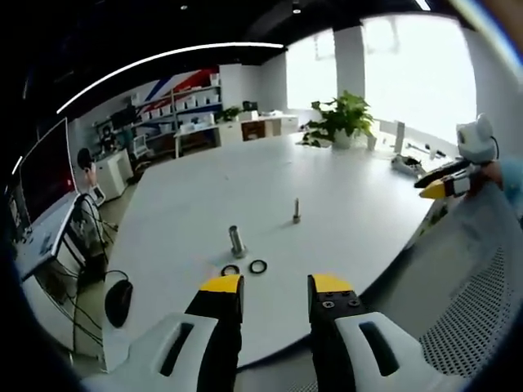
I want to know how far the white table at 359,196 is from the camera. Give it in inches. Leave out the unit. 19.3
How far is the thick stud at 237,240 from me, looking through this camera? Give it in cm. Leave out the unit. 30.9
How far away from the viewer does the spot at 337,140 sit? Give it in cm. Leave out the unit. 91.2
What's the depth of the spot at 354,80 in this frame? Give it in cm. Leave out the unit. 210.7
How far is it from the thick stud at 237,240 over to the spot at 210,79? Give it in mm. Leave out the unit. 5743
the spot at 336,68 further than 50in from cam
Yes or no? Yes
